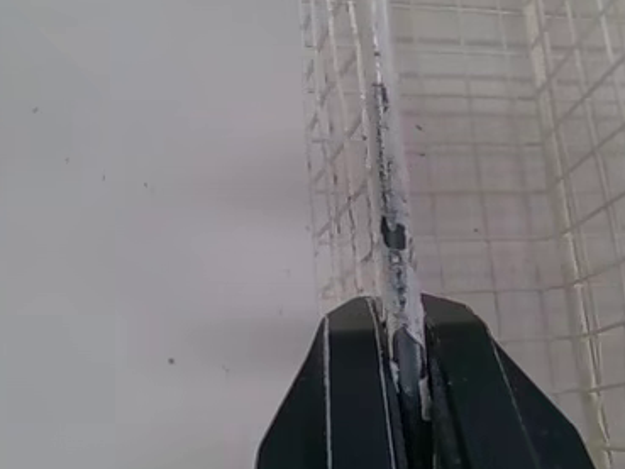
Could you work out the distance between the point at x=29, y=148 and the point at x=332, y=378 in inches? Approximately 5.7 inches.
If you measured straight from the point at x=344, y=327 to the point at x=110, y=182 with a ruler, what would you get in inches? Approximately 4.9 inches.
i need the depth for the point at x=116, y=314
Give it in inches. Approximately 6.9 inches.
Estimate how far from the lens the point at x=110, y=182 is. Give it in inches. Approximately 7.3 inches.
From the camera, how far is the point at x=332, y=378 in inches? Approximately 2.8 inches.
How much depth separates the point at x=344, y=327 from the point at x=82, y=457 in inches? Approximately 3.4 inches.
